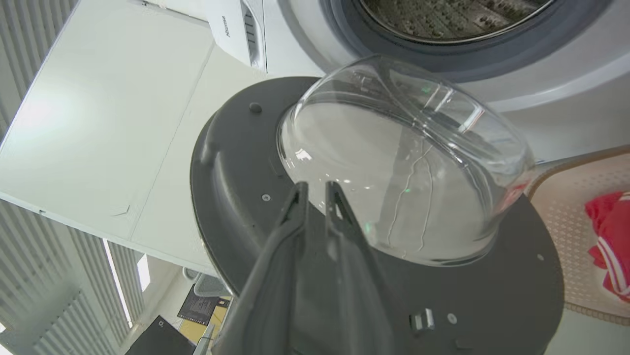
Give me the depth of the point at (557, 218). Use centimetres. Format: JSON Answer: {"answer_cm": 45.8}
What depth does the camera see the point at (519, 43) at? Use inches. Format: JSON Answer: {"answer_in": 13.1}
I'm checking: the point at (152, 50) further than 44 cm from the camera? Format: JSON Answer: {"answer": true}
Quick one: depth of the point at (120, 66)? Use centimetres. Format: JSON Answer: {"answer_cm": 100.4}
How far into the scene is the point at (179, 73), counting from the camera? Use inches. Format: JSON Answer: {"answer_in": 39.7}
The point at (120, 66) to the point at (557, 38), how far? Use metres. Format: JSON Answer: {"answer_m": 1.366}
